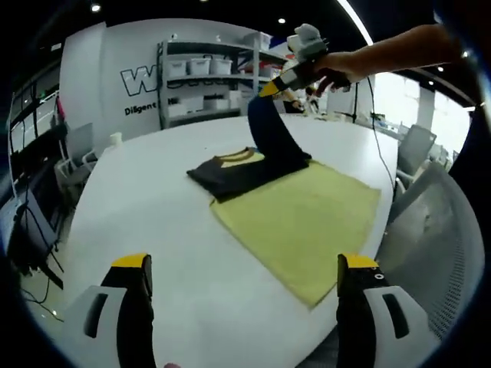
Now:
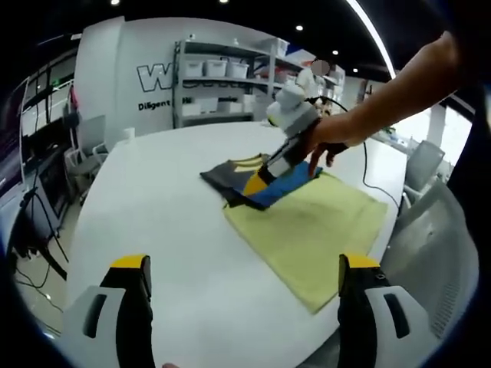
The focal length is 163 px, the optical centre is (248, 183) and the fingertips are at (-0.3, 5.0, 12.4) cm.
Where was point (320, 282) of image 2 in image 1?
[315, 276]
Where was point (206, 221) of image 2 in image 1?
[195, 220]
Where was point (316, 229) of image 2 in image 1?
[307, 220]
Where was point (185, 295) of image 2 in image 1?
[180, 297]
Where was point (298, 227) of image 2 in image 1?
[289, 219]
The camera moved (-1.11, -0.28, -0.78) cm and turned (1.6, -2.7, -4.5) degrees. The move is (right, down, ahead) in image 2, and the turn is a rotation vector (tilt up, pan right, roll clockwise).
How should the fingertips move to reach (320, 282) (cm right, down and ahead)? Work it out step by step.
In image 1: (315, 276)
Lens distortion: too large to triangulate
Depth: about 17.8 cm
Right of the camera: about 9.8 cm
Down from the camera: about 13.5 cm
From the fingertips = (right, down, depth) - fingertips = (9.8, 13.5, 17.8) - (-0.3, 5.0, 12.4) = (10.1, 8.5, 5.4) cm
If I closed now, would that point be between the fingertips? no
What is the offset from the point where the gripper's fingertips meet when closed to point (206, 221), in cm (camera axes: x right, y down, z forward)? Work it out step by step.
In image 1: (195, 220)
Lens distortion: small
Without the rotation = (195, 220) rotated by (-1.6, 2.7, 4.5) degrees = (200, 220)
Parallax in x = 200 - 206 = -6 px, too small to triangulate
Depth: about 27.6 cm
Right of the camera: about -7.4 cm
Down from the camera: about 6.8 cm
From the fingertips = (right, down, depth) - fingertips = (-7.4, 6.8, 27.6) - (-0.3, 5.0, 12.4) = (-7.1, 1.8, 15.2) cm
If I closed now, would that point be between the fingertips? no
